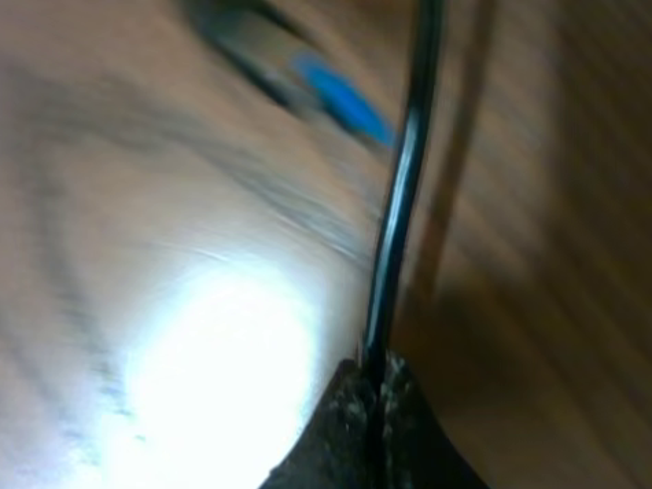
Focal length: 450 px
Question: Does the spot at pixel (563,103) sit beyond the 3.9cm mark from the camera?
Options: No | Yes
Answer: Yes

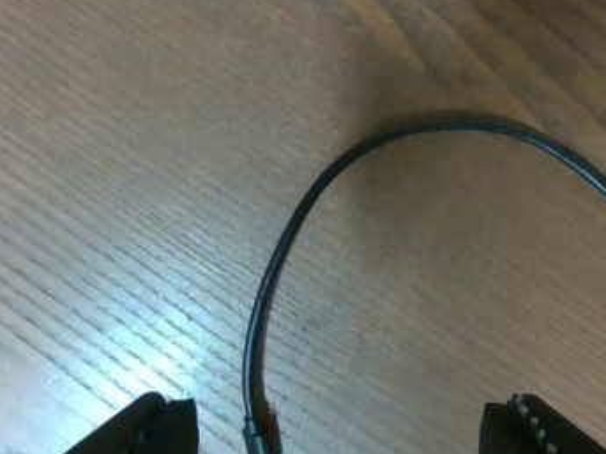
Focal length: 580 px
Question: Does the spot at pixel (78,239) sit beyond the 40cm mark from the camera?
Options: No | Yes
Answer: No

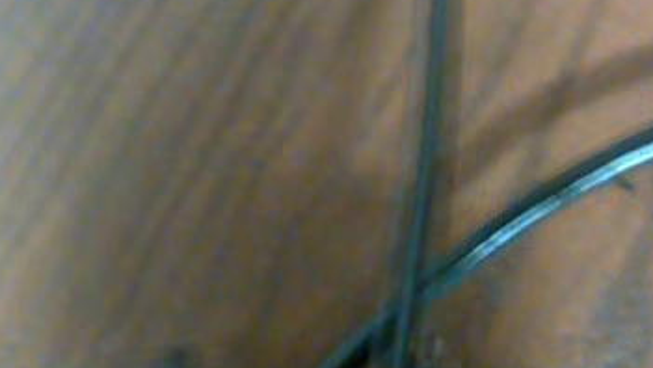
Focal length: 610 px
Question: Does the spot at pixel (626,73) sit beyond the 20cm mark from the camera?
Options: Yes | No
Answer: No

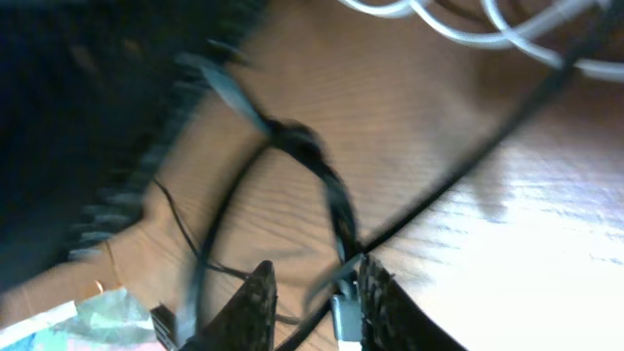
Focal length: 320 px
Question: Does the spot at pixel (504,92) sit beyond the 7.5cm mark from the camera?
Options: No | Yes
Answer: Yes

